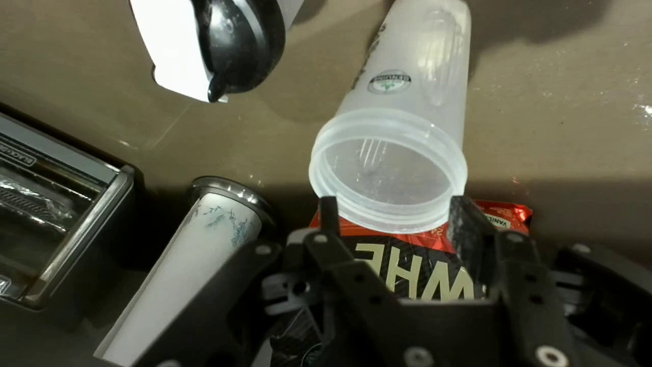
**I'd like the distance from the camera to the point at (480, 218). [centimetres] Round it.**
~14 cm

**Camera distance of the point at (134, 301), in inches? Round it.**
~22 in

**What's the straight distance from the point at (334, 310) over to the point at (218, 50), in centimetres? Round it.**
~16 cm

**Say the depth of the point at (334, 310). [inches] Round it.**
~4 in

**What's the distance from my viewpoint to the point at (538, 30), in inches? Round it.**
~12 in

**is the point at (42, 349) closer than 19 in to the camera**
nope

